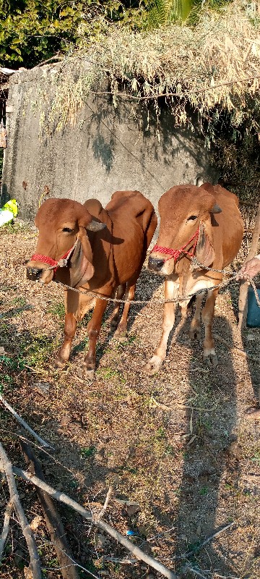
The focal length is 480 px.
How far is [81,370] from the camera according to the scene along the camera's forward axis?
4.44 meters

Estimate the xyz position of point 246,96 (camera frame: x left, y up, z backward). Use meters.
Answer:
(-1.42, 2.34, -5.82)

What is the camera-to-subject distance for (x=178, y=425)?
4.04 m

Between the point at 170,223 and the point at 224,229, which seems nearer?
the point at 170,223

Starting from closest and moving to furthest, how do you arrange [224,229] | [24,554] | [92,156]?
1. [24,554]
2. [224,229]
3. [92,156]

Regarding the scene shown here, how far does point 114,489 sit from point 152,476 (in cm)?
32

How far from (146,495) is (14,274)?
3.84 m

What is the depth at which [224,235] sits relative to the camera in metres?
4.92

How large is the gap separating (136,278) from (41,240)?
77.9 inches

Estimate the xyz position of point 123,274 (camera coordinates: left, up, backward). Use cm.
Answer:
(7, 14, -469)

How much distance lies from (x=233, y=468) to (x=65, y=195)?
5.30m

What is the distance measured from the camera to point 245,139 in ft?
24.7

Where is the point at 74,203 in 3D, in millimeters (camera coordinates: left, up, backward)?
(434, 672, -3768)

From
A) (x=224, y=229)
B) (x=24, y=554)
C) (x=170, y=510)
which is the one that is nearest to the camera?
(x=24, y=554)

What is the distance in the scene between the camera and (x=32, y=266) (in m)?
3.46

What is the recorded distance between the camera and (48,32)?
10.8 metres

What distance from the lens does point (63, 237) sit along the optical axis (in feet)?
11.9

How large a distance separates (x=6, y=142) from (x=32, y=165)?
126 centimetres

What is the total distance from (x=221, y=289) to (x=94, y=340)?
10.2ft

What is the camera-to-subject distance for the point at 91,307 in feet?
14.5

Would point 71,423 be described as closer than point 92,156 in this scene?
Yes

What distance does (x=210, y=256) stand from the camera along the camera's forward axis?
418 centimetres
